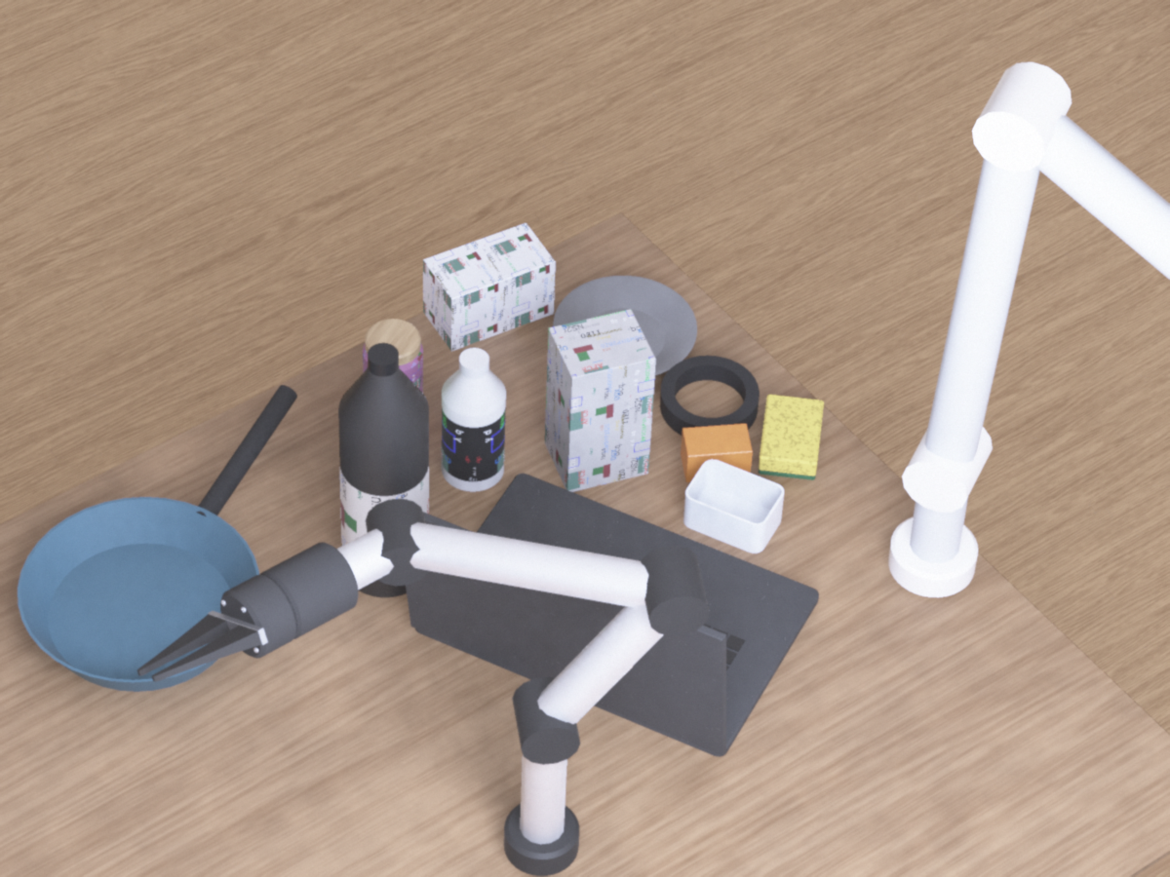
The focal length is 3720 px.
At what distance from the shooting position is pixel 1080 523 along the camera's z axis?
16.131ft

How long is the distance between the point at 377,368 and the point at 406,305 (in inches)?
63.23

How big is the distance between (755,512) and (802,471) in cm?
7.1

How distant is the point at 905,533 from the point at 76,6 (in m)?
2.193

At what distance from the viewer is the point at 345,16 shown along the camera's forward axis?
18.199 ft

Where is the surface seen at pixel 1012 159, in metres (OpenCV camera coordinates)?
(0.381, -0.249, 3.320)

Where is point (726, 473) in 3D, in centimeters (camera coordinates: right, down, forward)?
(14.6, 3.6, 383.7)

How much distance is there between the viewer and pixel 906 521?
3.797 m

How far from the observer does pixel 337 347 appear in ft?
16.698

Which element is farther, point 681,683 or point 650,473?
point 650,473

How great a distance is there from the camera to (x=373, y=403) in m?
3.568

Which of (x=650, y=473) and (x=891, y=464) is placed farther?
(x=891, y=464)

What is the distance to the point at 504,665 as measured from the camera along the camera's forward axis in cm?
368.7

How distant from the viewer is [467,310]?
395.1 cm

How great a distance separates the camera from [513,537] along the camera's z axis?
149.45 inches

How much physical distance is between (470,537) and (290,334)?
177.7 cm

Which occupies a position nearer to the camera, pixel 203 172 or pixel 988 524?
pixel 988 524

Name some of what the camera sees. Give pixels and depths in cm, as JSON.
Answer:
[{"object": "box", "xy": [488, 286], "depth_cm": 394.2}, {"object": "laptop", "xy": [562, 626], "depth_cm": 357.0}]
